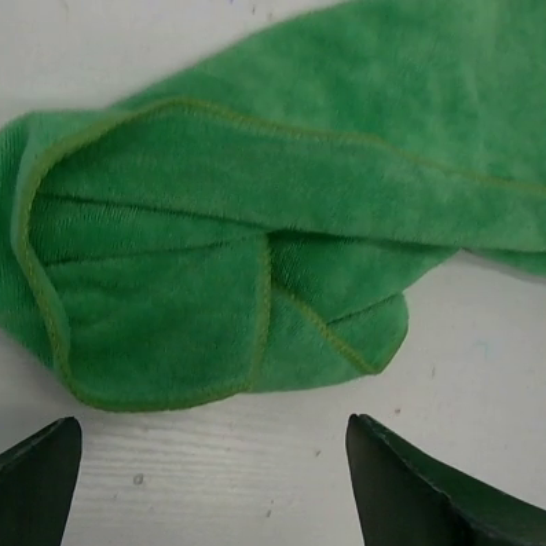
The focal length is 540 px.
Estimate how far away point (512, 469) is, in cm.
31.6
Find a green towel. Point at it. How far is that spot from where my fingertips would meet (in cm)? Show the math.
Where the fingertips would meet: pixel (214, 423), depth ≈ 14.8 cm
Green towel: pixel (212, 237), depth ≈ 19.7 cm
Ahead = object depth - fingertip depth = 19.7 - 14.8 = 4.9 cm
Right of the fingertips ≈ -0.3 cm
Down from the fingertips ≈ -6.0 cm
Distance = √(ahead² + right² + down²) = √(4.9² + (-0.3)² + (-6.0)²) = 7.8 cm
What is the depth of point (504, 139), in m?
0.286
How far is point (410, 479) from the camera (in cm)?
9.6
